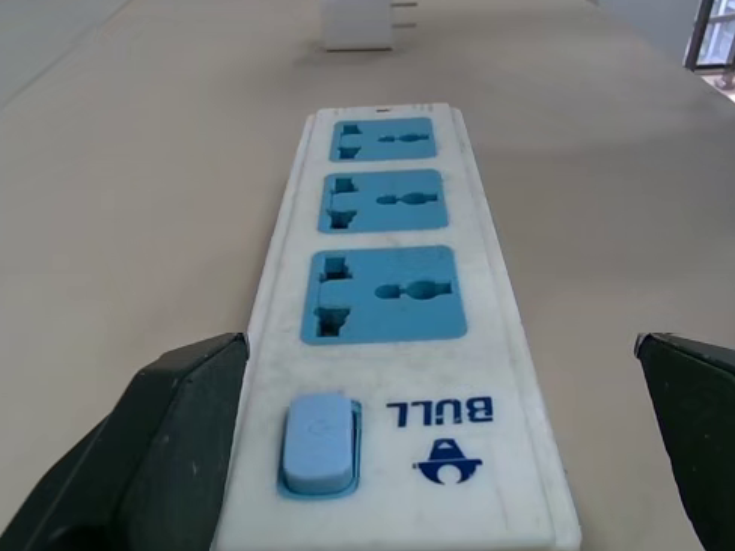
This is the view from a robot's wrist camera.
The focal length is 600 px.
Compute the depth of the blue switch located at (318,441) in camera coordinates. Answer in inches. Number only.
3.7

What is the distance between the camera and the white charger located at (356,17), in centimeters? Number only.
38.0

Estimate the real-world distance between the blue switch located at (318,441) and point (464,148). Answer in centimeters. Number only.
12.3

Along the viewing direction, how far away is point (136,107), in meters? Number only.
0.328

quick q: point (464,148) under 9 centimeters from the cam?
no

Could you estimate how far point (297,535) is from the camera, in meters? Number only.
0.084

